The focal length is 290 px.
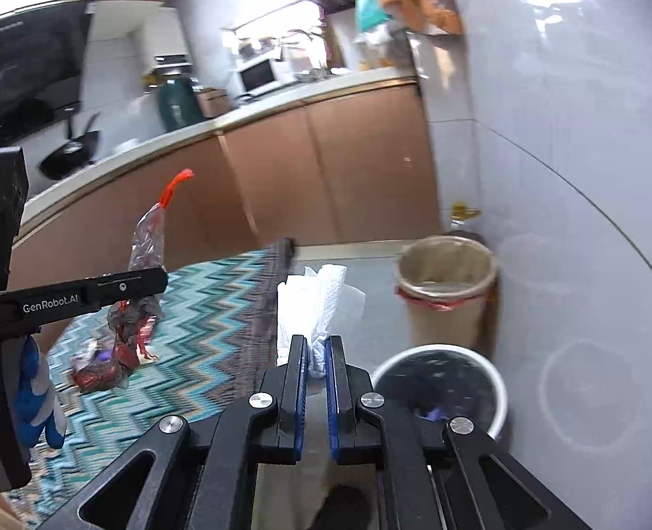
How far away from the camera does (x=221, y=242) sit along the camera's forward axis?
123.3 cm

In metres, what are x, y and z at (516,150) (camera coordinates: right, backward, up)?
(0.321, -0.380, 0.191)

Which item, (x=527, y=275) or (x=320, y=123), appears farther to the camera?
(x=320, y=123)

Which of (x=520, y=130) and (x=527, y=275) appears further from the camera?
(x=527, y=275)

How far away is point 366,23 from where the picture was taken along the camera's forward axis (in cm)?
62.8

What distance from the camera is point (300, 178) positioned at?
1.220 m

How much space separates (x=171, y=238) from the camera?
0.973m

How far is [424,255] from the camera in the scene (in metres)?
0.818

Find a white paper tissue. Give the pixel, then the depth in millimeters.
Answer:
[318,297], 155 millimeters

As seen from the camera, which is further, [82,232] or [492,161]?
[82,232]

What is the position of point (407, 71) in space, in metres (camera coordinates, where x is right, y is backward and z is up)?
(0.292, -0.829, 0.681)

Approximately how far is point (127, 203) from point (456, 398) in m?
1.083

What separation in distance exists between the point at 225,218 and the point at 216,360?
1.056 metres

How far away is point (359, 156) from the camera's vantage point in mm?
1086

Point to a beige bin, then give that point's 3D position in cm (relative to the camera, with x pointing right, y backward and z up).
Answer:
(447, 287), at (28.1, -62.5, -5.2)

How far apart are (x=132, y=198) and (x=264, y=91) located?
1.115m

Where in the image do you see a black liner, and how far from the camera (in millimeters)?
[443,383], 514 millimeters

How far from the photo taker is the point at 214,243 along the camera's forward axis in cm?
119.4

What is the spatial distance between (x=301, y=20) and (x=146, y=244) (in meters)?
1.875

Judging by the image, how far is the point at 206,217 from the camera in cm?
114.5
